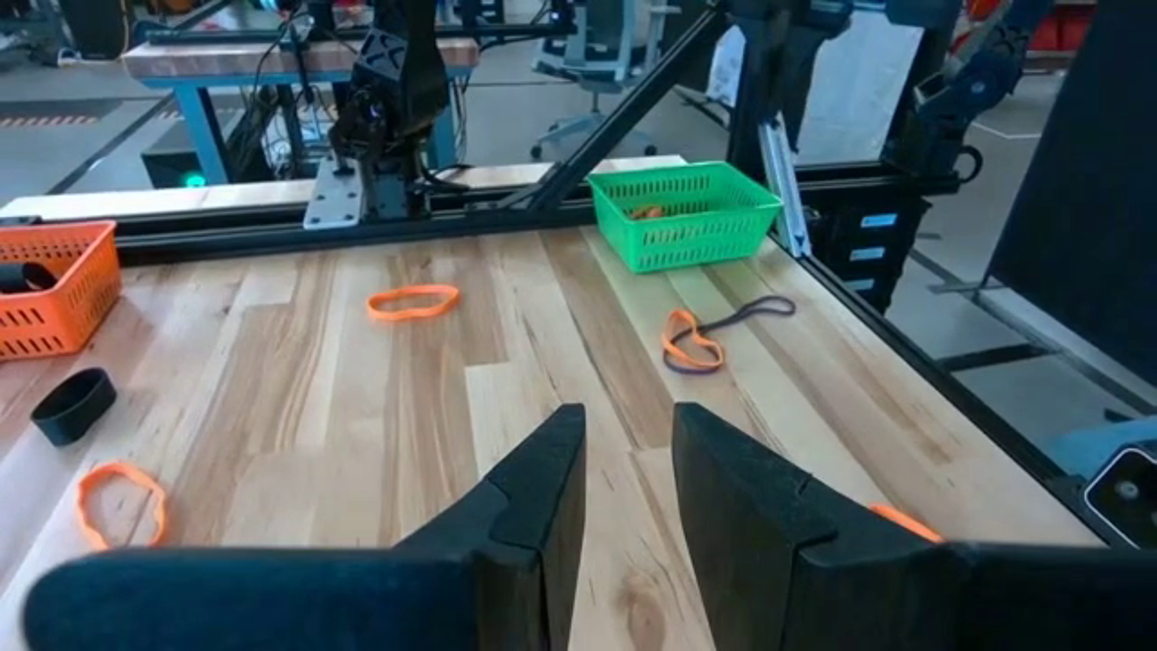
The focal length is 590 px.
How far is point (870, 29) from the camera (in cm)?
231.3
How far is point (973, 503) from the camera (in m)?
0.323
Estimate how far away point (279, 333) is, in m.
0.441
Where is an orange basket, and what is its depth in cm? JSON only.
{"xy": [49, 319], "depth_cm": 39.2}
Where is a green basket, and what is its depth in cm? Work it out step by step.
Location: (628, 190)
Endpoints: (598, 225), (780, 206)
Apparent span = √((780 - 598)² + (225 - 206)²) = 183 px
Physical span ≈ 16.3 cm
Distance from the camera = focal length × physical span / apparent span = 590 × 16.3 / 183 = 52.6 cm
